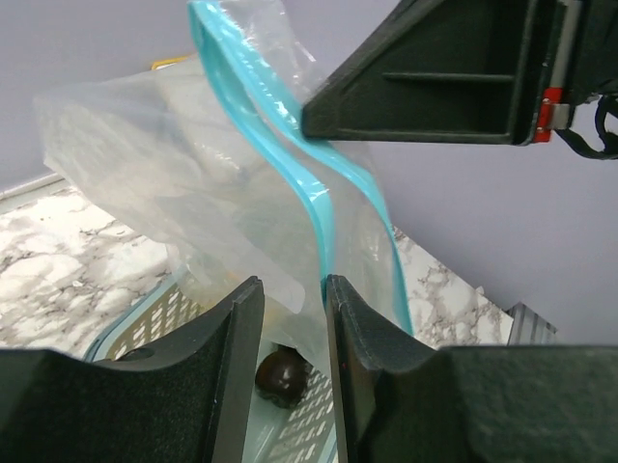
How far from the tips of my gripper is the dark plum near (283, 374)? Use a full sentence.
Right now, the dark plum near (283, 374) is 0.316 m from the gripper tips.
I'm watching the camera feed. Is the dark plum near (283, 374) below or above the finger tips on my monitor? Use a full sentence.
The dark plum near (283, 374) appears below the finger tips in the picture.
